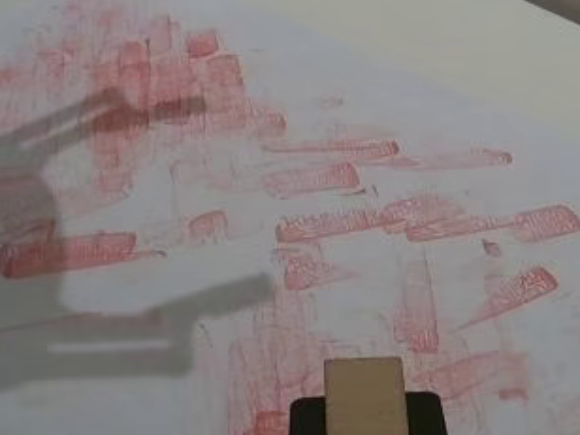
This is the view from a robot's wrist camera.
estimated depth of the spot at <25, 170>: 25.6 cm.
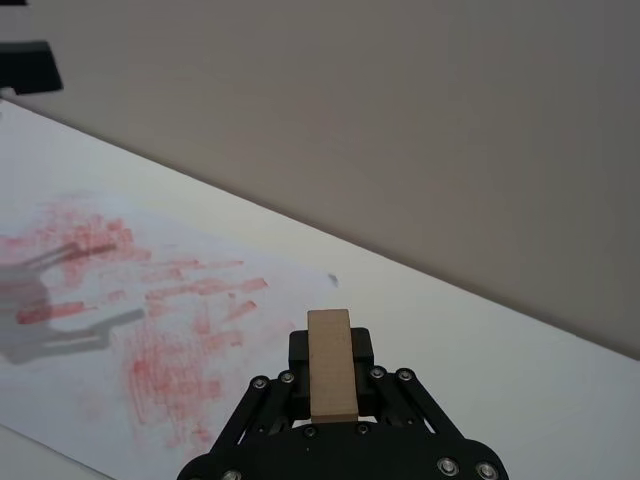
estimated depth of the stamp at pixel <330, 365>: 14.6 cm.
